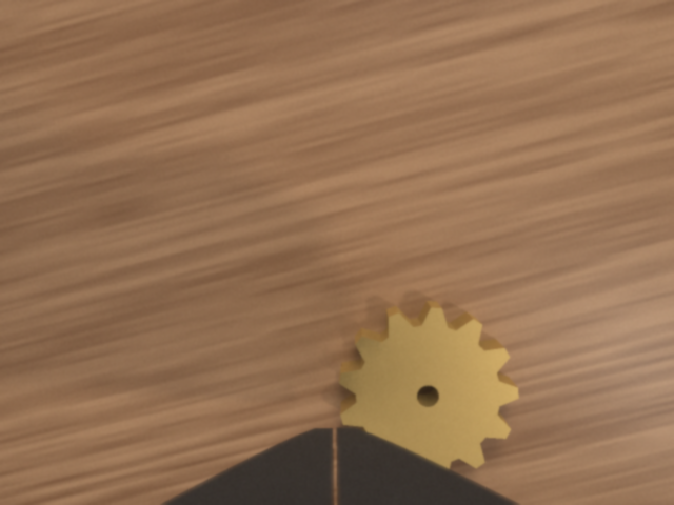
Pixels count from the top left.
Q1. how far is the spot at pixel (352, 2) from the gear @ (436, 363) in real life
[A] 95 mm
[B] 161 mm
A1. A

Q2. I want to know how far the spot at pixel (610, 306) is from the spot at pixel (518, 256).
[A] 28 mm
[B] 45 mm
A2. A

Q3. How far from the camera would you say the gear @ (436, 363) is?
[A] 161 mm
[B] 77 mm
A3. A

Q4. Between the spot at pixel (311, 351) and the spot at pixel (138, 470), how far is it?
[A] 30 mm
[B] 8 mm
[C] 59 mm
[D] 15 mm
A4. C

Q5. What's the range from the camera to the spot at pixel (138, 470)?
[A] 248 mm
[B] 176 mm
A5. B

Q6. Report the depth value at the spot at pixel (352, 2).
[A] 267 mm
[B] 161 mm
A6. B

